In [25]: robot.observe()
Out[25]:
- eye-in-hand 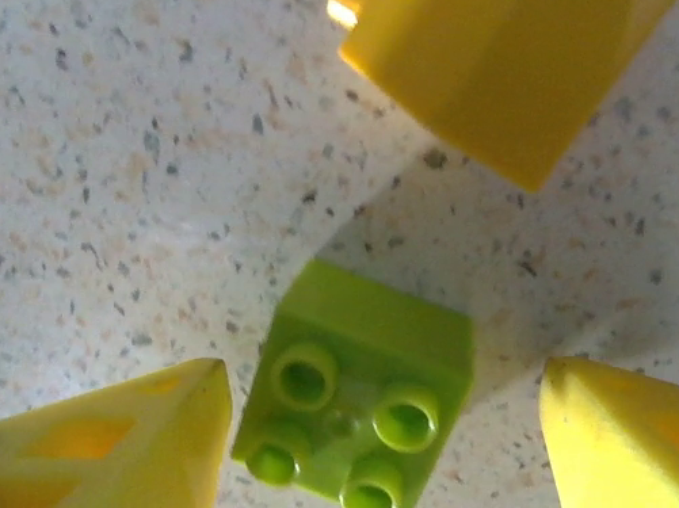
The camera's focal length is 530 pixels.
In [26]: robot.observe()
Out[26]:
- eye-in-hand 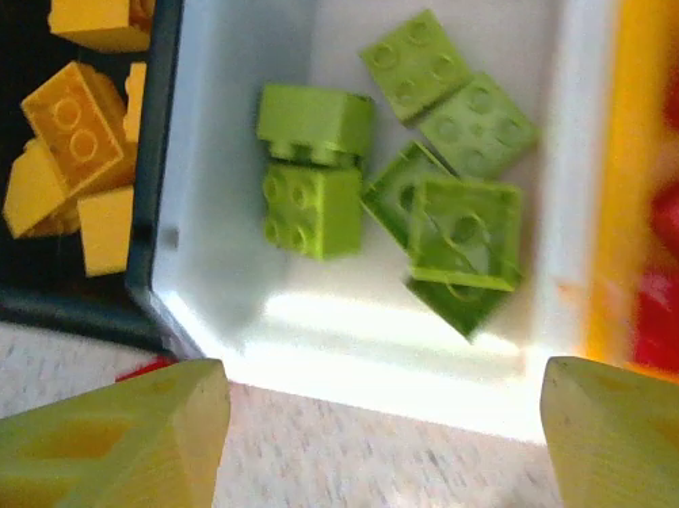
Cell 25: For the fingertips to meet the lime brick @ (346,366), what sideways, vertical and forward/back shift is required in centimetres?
0.6 to the left, then 1.3 up, then 0.9 back

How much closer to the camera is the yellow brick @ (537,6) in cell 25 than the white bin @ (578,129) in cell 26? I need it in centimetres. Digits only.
7.8

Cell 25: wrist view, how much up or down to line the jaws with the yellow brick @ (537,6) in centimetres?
6.5 up

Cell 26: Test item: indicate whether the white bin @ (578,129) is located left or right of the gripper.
right

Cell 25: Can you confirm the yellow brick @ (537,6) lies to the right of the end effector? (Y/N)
Y

